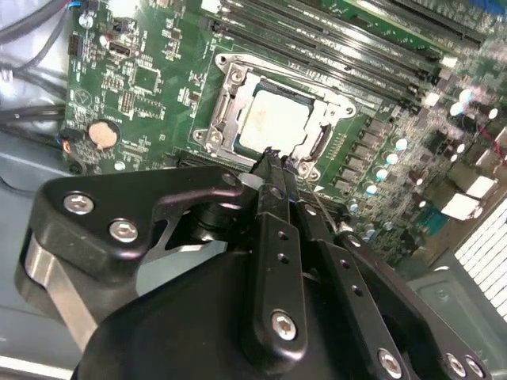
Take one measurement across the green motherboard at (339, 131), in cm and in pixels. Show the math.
True size ~ 31.0 cm
Edge pixels: (61, 131), (501, 131)
Apparent size = 501 - 61 = 440 px
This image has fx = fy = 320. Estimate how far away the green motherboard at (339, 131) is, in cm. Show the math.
Distance from the camera = focal length * true size / apparent size = 320 * 31.0 / 440 = 22.5 cm
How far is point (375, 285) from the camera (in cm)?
10.3
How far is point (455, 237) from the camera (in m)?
0.241
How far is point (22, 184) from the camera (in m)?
0.218
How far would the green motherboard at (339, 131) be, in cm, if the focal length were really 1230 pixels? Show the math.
Distance from the camera = focal length * true size / apparent size = 1230 * 31.0 / 440 = 86.7 cm
